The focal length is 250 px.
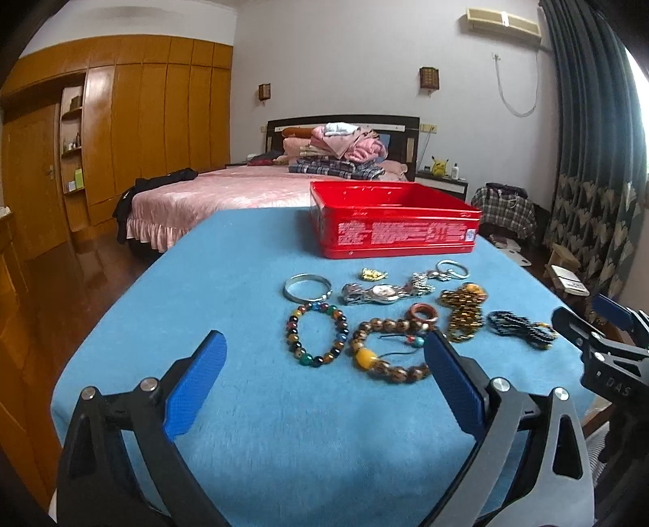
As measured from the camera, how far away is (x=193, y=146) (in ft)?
9.396

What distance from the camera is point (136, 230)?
130.6cm

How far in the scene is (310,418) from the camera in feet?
0.423

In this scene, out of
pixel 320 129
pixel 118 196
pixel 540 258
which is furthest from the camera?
pixel 118 196

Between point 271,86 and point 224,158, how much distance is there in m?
1.353

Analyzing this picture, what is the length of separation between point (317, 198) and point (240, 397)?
0.287 m

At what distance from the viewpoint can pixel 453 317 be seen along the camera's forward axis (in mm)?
204

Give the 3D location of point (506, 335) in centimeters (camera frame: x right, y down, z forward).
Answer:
(17.0, 6.5, 18.4)

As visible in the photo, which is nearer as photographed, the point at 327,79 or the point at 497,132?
the point at 497,132

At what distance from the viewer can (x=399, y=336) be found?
19.3 centimetres

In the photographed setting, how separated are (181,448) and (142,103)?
3.514m

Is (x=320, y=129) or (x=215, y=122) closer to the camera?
(x=320, y=129)

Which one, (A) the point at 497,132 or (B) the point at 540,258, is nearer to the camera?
(B) the point at 540,258

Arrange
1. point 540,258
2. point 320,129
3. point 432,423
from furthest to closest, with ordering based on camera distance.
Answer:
1. point 540,258
2. point 320,129
3. point 432,423

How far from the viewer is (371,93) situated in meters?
2.190

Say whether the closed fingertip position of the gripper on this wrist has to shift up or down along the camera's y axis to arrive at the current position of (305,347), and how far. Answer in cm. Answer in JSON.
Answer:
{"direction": "down", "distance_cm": 2.7}

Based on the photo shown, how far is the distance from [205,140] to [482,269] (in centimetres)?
382.6

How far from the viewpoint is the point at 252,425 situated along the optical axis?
12.0 centimetres

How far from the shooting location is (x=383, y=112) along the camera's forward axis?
7.307ft

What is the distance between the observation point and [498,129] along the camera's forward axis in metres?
1.710

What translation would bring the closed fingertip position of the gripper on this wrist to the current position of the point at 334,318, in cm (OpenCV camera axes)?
(0.7, 1.1, 8.5)

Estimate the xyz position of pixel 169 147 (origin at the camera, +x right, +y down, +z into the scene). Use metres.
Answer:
(-2.067, -1.561, 2.534)

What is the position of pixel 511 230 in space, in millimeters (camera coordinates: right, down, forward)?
(1685, -330, 1795)

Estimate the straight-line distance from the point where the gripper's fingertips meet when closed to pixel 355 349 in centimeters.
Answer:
5.5

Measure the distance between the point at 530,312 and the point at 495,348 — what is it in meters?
0.096

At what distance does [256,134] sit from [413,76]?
2255 millimetres

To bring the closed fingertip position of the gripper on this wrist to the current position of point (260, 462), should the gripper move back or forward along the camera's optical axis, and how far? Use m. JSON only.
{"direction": "back", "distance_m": 0.031}
